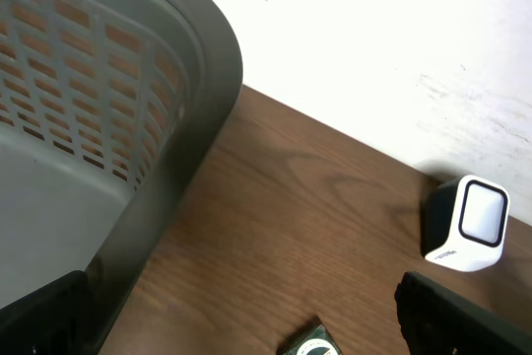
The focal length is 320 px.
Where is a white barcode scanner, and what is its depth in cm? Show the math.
Position in the image: (468, 202)
Opposite edges: (457, 269), (472, 176)
Size in the image = √((472 − 457)² + (269 − 176)²) = 94 px
Real size ≈ 14.0 cm
Depth = focal length × real size ÷ size in the image = 320 × 14.0 ÷ 94 = 47.7 cm
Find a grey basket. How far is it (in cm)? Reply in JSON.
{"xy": [81, 90], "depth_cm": 25.3}
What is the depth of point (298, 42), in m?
0.432
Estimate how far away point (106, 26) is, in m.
0.189
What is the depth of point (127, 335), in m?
0.339
